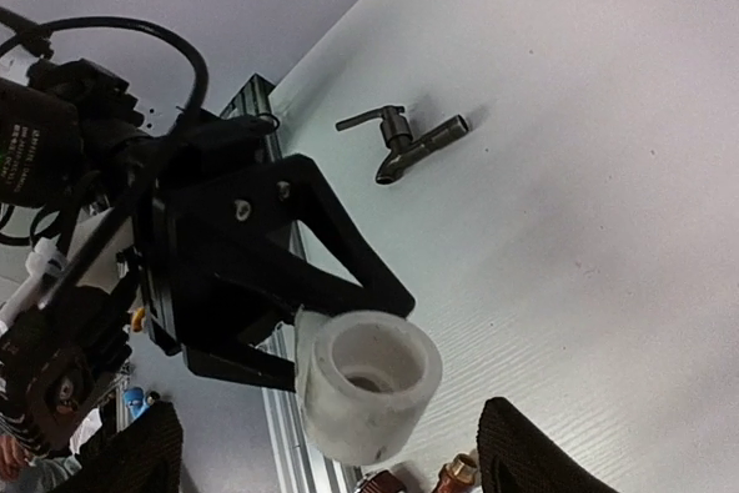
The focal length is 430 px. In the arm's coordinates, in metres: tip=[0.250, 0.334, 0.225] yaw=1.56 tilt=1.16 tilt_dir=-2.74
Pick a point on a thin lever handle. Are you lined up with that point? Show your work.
Thin lever handle: pixel (380, 112)
Going straight down, the gripper lands at: (341, 422)
Offset right in the picture ≈ -0.114 m, ignoring height (the point only appears right of the landing spot because of the viewpoint)
Offset up in the picture ≈ 0.308 m
Picture right, in the arm's axes = (cos(yaw), sin(yaw)) = (cos(1.56), sin(1.56)) = (0.011, 1.000)
Picture up, in the arm's axes = (-sin(yaw), cos(yaw)) = (-1.000, 0.011)
Move = offset right * picture right + offset up * picture up = -0.114 * (0.011, 1.000) + 0.308 * (-1.000, 0.011) = (-0.309, -0.111) m
Goal = tip + move = (0.250, 0.334) + (-0.309, -0.111) = (-0.059, 0.223) m
Distance to move = sqrt((-0.309)^2 + (-0.111)^2) = 0.328 m
Lined up (within 0.02 m)? 0.328 >= 0.02, so no
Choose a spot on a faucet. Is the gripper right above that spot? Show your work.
Faucet: pixel (407, 150)
Going straight down, the gripper lands at: (341, 422)
Offset right in the picture ≈ -0.095 m, ignoring height (the point only appears right of the landing spot because of the viewpoint)
Offset up in the picture ≈ 0.254 m
Picture right, in the arm's axes = (cos(yaw), sin(yaw)) = (cos(1.56), sin(1.56)) = (0.011, 1.000)
Picture up, in the arm's axes = (-sin(yaw), cos(yaw)) = (-1.000, 0.011)
Move = offset right * picture right + offset up * picture up = -0.095 * (0.011, 1.000) + 0.254 * (-1.000, 0.011) = (-0.255, -0.092) m
Goal = tip + move = (0.250, 0.334) + (-0.255, -0.092) = (-0.005, 0.242) m
Distance to move = sqrt((-0.255)^2 + (-0.092)^2) = 0.271 m
Lined up (within 0.02 m)? 0.271 >= 0.02, so no
